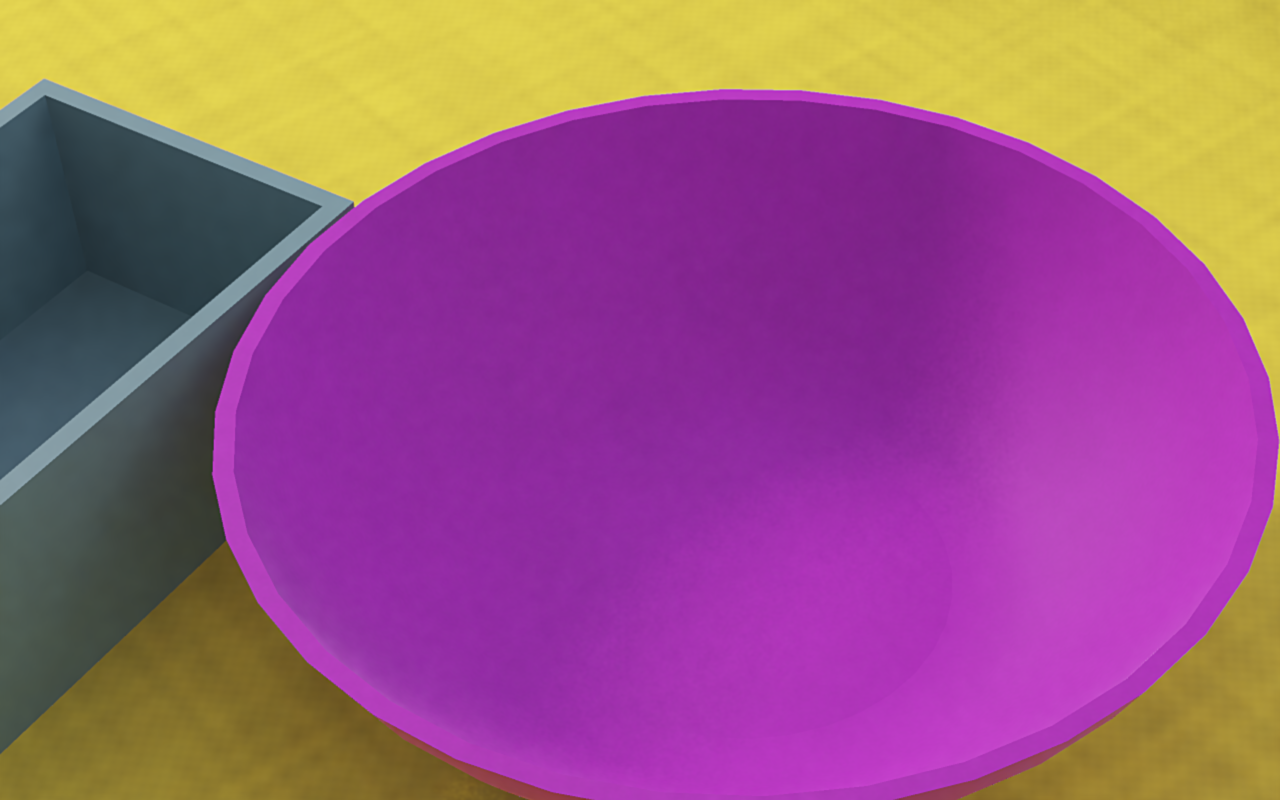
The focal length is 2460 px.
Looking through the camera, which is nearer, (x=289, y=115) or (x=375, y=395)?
(x=375, y=395)

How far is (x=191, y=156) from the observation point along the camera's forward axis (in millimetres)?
411

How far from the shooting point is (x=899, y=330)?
1.357 feet

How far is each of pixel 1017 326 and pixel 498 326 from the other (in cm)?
8.6

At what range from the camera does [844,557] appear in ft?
1.277

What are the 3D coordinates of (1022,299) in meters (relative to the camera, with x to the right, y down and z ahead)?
(0.063, -0.016, 0.403)

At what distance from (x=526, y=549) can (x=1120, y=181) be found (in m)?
0.146

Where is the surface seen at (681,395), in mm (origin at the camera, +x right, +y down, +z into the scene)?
(7, -1, 417)

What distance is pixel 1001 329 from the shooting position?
0.405 m

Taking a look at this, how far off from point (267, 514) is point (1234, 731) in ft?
0.479

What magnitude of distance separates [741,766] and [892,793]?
55mm

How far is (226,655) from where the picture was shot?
0.384 metres

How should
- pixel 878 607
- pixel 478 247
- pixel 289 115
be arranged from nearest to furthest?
pixel 878 607 → pixel 478 247 → pixel 289 115

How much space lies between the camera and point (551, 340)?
1.358 feet

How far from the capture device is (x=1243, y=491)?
0.346 meters

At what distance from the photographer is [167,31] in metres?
0.513
